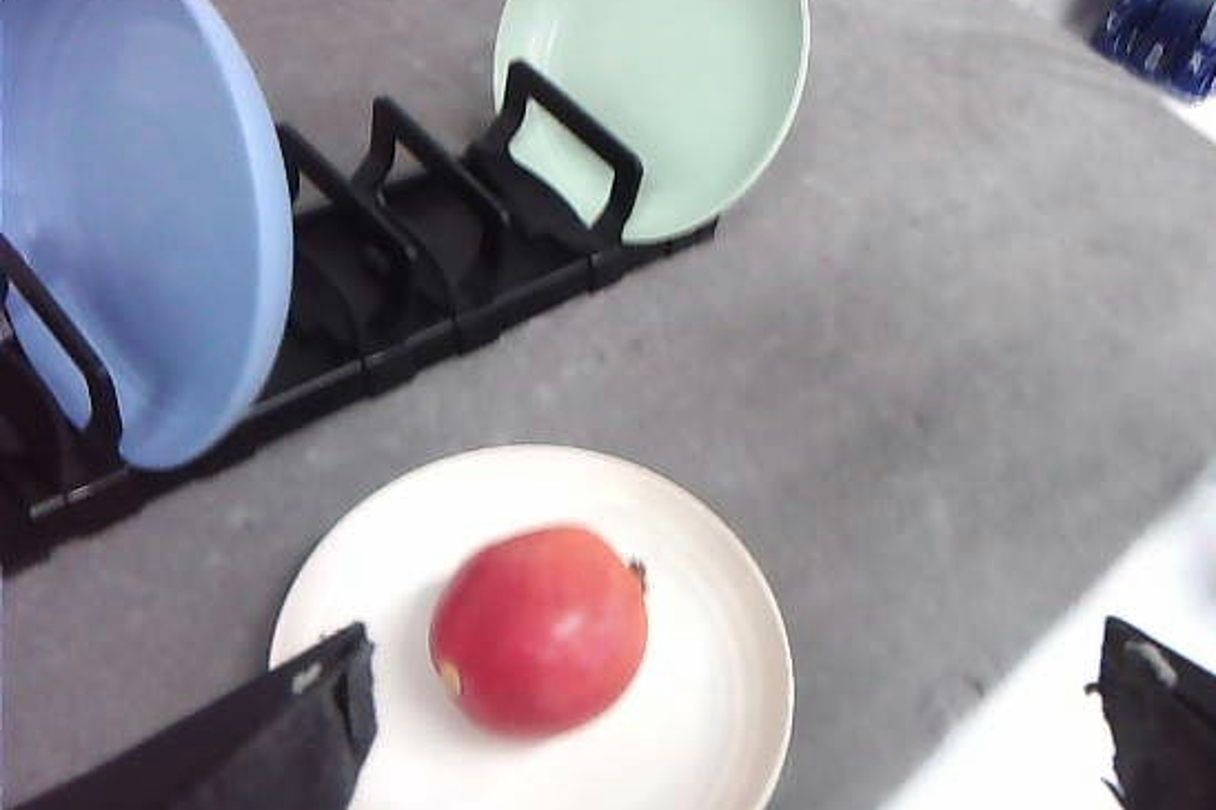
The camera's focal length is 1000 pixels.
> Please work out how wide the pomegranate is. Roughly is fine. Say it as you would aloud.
Eight centimetres.
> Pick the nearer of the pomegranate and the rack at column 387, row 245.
The pomegranate.
